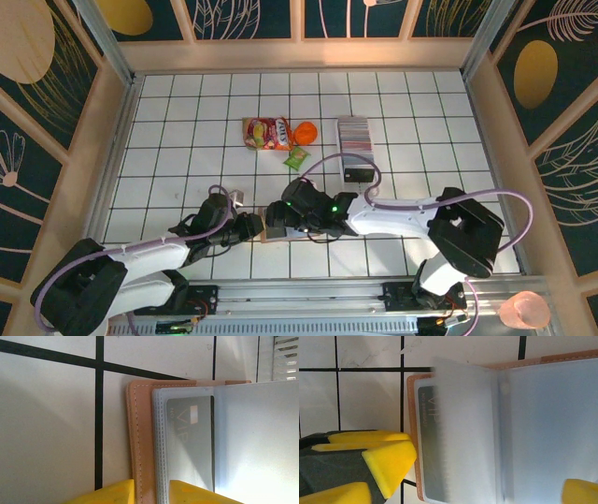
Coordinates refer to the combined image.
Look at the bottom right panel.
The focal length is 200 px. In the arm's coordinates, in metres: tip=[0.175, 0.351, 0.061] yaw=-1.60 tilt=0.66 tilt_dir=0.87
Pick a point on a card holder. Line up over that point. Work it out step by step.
Card holder: at (432, 451)
Going straight down, the gripper lands at: (497, 467)
Gap right in the picture ≈ -0.050 m
Gap up in the picture ≈ 0.006 m
Picture right, in the arm's axes = (cos(yaw), sin(yaw)) = (cos(-1.60), sin(-1.60)) = (-0.029, -1.000)
Picture up, in the arm's axes = (-sin(yaw), cos(yaw)) = (1.000, -0.029)
Move = gap right × picture right + gap up × picture up = -0.050 × (-0.029, -1.000) + 0.006 × (1.000, -0.029) = (0.007, 0.050) m
New position = tip + move = (0.175, 0.351) + (0.007, 0.050) = (0.182, 0.401) m
Distance to move = √(0.007² + 0.050²) = 0.050 m
Lined up already (within 0.02 m)? 0.050 ≥ 0.02, so no
